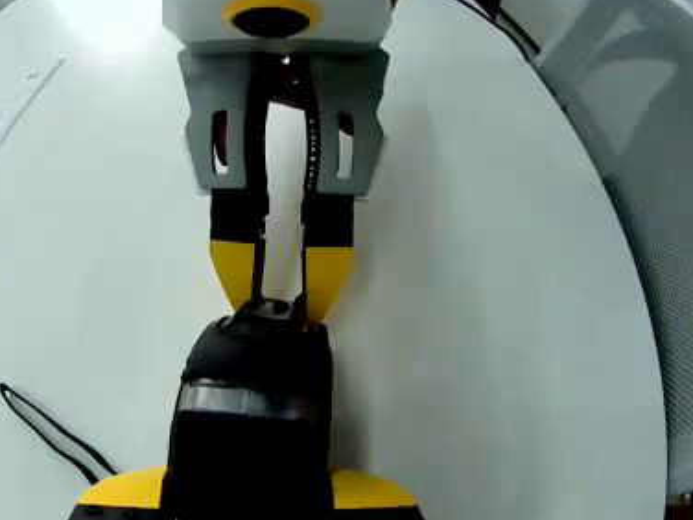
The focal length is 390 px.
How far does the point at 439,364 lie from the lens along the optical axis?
0.19m

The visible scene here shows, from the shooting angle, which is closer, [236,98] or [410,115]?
[236,98]

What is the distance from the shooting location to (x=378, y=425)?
172 mm

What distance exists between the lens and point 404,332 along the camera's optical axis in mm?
198

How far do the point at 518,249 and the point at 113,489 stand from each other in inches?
9.54

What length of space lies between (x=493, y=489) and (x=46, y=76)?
58.3 cm

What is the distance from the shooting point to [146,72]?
0.33m

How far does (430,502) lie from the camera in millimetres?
154

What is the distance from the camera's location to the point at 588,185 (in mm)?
280

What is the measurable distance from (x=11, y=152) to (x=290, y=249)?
11.86 inches

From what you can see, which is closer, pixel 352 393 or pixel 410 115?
pixel 352 393

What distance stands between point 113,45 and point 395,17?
0.35 m

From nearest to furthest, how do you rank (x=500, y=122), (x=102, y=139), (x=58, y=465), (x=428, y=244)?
1. (x=58, y=465)
2. (x=428, y=244)
3. (x=102, y=139)
4. (x=500, y=122)

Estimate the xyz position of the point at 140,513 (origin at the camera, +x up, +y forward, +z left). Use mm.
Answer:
(-61, 69, 46)

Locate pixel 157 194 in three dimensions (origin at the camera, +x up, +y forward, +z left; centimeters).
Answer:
(4.6, 23.5, 12.3)

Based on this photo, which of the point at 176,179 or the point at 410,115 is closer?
the point at 176,179

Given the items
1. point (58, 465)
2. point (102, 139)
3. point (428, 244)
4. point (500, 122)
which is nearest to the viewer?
point (58, 465)

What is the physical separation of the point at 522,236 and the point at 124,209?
0.26m

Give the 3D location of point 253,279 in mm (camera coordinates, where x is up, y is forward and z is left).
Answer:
(-8, 169, 41)

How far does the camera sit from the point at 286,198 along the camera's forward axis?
0.24 m

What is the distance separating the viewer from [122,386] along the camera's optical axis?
167 millimetres

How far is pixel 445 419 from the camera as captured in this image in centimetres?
17.6

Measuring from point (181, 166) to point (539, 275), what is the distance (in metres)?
0.25
